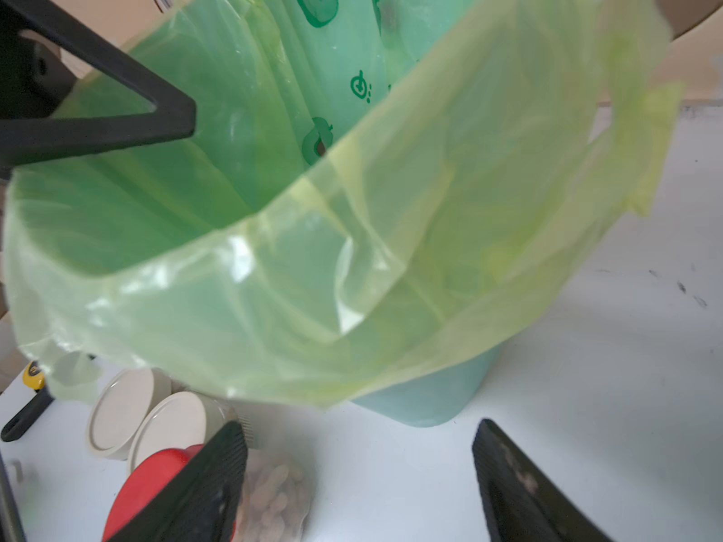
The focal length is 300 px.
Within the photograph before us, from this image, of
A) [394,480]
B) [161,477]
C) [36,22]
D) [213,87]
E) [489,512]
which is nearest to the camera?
[489,512]

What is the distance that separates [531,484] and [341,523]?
0.24 metres

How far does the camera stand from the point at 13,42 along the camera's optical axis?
125mm

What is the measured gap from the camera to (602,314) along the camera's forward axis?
0.844 feet

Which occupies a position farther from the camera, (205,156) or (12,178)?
(205,156)

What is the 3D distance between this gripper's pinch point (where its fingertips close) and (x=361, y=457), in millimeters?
199

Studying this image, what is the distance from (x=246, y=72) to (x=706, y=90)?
1.546ft

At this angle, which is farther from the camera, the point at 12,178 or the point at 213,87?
the point at 213,87

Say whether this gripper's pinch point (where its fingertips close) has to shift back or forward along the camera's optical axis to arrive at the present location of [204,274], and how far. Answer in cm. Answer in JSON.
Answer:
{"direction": "back", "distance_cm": 3.8}

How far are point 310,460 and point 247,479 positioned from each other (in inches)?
2.58

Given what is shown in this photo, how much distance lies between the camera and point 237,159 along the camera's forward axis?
24.4 cm

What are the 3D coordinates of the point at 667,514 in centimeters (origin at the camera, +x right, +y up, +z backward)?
(18.8, -14.0, -19.4)

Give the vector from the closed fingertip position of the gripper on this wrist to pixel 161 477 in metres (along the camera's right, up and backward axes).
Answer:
(-0.121, -0.069, -0.090)

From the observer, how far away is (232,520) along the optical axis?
0.09 m

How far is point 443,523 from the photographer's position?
227 mm

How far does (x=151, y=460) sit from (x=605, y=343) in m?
0.34

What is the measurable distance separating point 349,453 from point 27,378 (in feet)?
1.72

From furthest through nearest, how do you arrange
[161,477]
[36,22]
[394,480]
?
[394,480], [161,477], [36,22]

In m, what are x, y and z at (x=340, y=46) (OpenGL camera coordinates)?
(-0.018, 0.173, -0.247)

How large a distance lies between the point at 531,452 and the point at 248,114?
1.069 feet

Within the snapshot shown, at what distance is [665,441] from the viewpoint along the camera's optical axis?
0.21m

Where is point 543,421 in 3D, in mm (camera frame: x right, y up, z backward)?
(139, -107, -237)

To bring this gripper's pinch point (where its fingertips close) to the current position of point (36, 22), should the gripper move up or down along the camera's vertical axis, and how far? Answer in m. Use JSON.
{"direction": "up", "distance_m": 0.143}

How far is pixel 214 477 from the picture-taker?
0.257 ft

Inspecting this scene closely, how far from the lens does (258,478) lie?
0.24 m

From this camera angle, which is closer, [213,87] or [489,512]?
[489,512]

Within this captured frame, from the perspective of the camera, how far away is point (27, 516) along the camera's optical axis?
0.35 metres
